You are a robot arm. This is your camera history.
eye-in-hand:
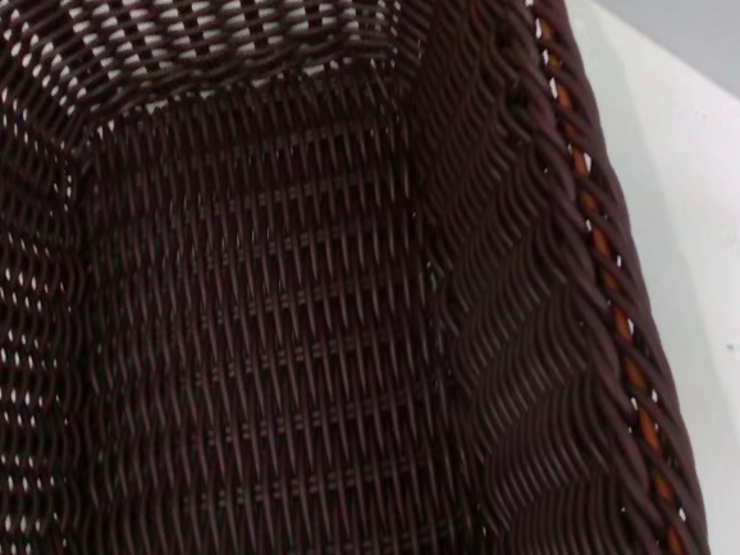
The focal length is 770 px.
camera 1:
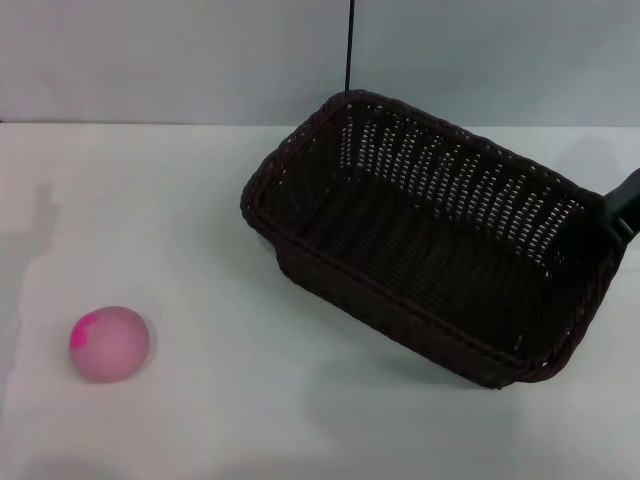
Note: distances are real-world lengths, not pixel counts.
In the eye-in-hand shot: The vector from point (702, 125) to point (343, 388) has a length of 181 mm.
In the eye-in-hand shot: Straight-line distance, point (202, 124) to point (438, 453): 193 mm.
